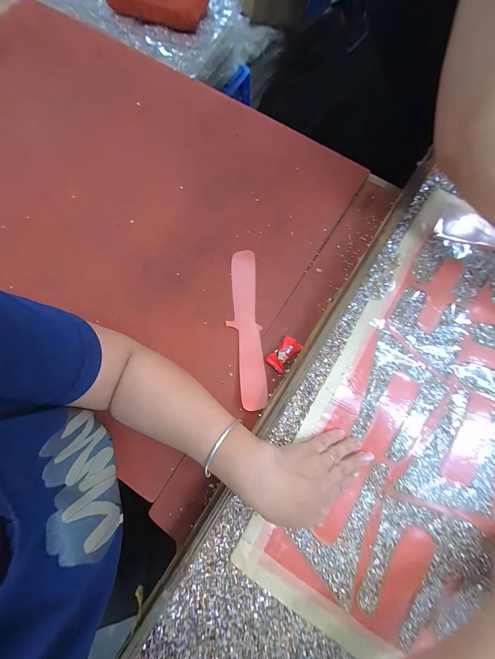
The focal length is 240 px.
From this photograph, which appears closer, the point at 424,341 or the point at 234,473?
the point at 234,473

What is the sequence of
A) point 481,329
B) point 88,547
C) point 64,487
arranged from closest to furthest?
point 88,547 → point 64,487 → point 481,329

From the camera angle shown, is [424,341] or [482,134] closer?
[482,134]

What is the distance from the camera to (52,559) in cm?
17.7

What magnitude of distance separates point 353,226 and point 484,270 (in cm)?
19.4

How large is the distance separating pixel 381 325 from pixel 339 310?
0.072m

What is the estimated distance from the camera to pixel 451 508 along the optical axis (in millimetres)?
285

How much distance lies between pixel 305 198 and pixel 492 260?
0.939 ft

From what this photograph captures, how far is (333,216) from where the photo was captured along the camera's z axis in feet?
1.225

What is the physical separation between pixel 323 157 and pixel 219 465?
468 mm

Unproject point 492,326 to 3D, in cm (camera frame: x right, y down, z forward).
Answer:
(33.3, -0.4, 32.1)

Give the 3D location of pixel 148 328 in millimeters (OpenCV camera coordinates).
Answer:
(-149, -2, 356)

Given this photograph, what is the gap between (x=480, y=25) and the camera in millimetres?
204

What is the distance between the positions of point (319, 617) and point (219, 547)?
0.131 meters

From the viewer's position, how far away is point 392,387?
0.318 metres

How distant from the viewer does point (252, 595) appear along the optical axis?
26.9 cm

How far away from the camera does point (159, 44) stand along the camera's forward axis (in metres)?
0.647

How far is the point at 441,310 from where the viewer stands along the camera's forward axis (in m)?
0.333

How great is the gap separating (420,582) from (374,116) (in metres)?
0.700

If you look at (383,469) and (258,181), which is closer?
(383,469)

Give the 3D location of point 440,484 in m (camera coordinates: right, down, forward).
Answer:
(0.236, 0.191, 0.290)

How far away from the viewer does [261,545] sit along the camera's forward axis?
27.7cm

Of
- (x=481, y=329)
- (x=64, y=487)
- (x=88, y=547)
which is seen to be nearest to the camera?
(x=88, y=547)
